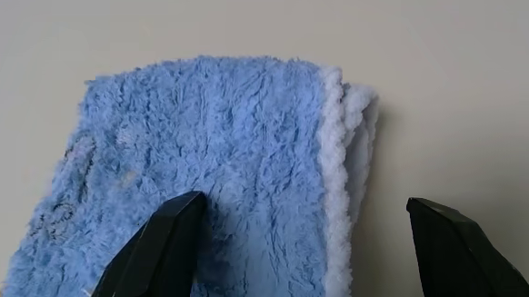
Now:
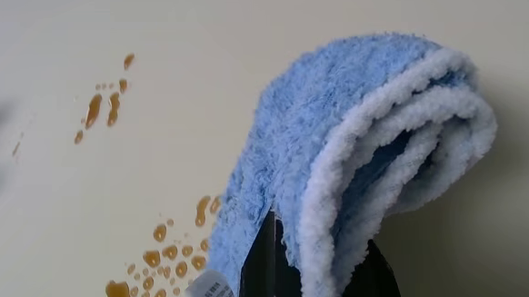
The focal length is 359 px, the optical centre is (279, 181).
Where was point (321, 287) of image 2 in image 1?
moved
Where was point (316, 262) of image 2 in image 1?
moved
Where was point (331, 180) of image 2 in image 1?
moved
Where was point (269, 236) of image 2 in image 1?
on the gripper
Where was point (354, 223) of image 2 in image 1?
on the gripper
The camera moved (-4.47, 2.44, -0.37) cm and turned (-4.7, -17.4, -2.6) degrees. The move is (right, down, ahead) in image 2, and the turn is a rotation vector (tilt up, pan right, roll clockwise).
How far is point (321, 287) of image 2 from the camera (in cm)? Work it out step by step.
Same point in image 1: it moved, so can't triangulate
Depth ≈ 7.2 cm
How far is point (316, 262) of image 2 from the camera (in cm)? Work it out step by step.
Same point in image 1: it moved, so can't triangulate
Depth ≈ 7.2 cm
